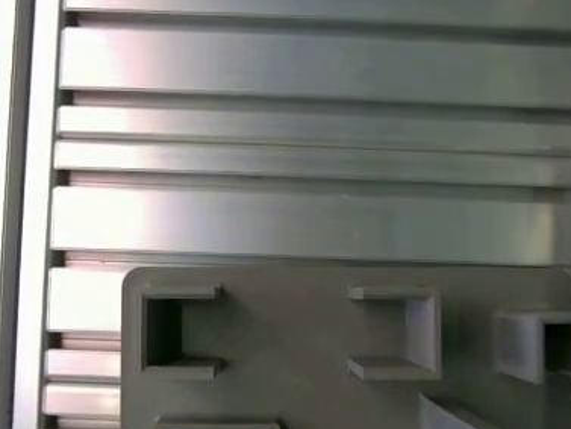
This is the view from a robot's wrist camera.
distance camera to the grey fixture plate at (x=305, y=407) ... 0.277 metres.
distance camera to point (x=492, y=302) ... 0.287 metres.
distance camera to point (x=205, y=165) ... 0.296 metres.
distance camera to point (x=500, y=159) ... 0.301 metres.
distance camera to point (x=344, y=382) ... 0.279 metres.
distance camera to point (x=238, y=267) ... 0.289 metres.
